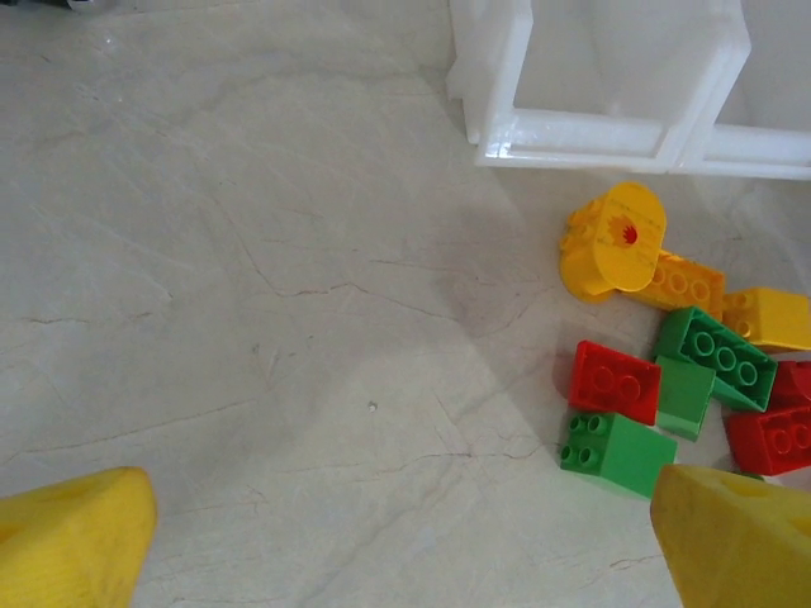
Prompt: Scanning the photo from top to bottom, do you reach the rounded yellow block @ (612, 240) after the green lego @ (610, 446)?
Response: No.

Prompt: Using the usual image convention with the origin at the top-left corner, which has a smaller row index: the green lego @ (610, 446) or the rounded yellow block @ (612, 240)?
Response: The rounded yellow block.

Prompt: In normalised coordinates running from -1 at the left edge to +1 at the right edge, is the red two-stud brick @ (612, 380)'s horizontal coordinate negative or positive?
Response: Positive.

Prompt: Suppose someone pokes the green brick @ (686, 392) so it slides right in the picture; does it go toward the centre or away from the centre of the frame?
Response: Away from the centre.

